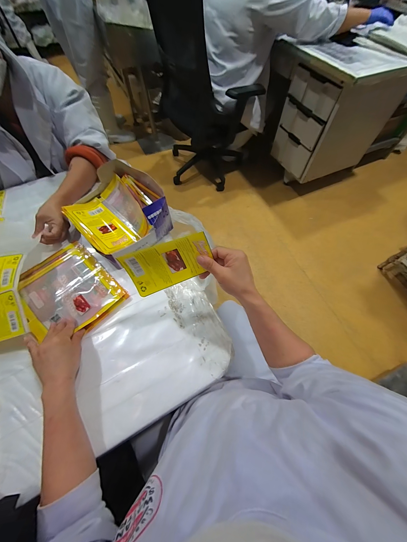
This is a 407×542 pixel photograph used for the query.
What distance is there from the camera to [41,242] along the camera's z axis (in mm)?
490

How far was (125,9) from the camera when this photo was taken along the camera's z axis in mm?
1114

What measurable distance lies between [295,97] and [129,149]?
127.1 centimetres

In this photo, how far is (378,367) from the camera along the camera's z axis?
1.06 metres

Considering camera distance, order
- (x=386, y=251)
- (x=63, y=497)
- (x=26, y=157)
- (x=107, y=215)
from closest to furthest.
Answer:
(x=63, y=497) → (x=107, y=215) → (x=26, y=157) → (x=386, y=251)

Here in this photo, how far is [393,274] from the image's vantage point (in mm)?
1240

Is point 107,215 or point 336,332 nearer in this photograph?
point 107,215

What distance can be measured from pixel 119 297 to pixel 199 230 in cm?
36.0

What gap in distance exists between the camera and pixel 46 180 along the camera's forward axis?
64.6 cm

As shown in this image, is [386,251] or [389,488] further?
[386,251]

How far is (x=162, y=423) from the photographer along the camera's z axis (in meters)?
0.50

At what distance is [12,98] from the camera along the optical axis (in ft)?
1.79

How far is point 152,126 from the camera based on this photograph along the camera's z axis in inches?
68.86

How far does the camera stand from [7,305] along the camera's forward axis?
0.39m

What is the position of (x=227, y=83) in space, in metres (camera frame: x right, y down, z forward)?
(0.132, -1.012, 1.105)

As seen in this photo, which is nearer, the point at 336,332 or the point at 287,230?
the point at 336,332

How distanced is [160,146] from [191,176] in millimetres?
437

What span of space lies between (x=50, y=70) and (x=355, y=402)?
3.115 feet

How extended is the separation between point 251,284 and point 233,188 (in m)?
1.41

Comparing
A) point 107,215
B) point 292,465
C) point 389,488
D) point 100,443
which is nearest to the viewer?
point 389,488

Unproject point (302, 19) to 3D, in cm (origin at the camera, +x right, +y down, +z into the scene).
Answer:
(45.0, -114.6, 92.7)

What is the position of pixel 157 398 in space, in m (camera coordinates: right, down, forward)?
(-0.084, 0.235, 0.386)

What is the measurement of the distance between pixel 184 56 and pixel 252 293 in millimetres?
1398
